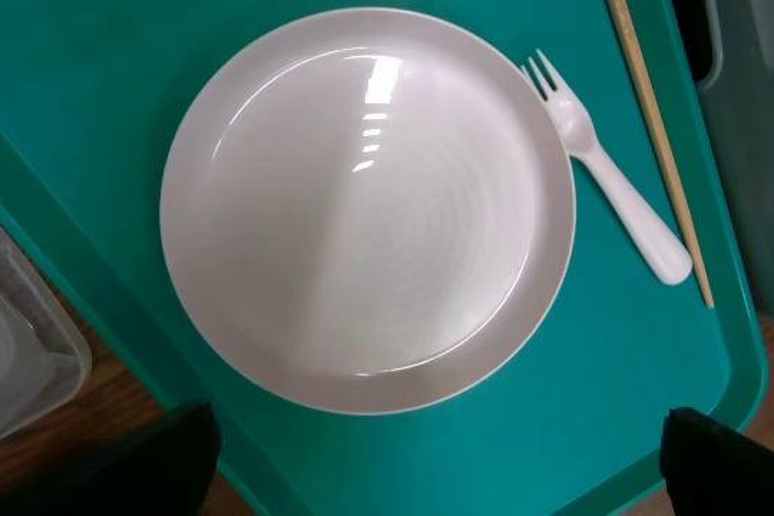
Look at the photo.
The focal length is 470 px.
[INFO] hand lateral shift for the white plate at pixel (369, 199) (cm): left 3.4
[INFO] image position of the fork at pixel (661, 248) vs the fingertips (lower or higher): higher
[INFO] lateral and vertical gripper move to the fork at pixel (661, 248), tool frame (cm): right 12.4; down 3.7
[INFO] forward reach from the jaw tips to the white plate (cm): 14.2
